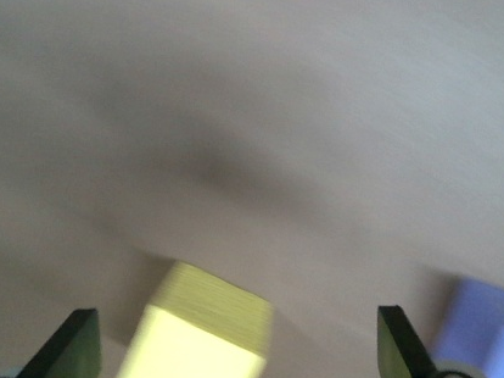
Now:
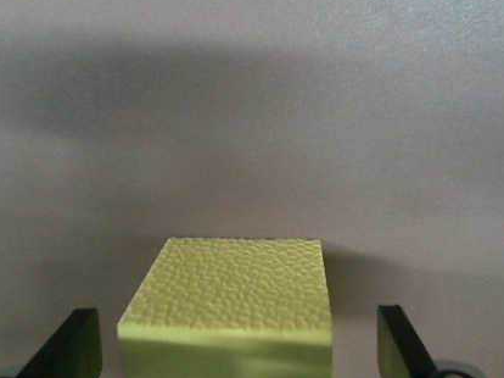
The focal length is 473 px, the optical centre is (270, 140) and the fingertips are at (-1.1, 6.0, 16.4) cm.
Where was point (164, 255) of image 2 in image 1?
[180, 273]
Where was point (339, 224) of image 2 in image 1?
[285, 299]
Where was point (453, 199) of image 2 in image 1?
[357, 310]
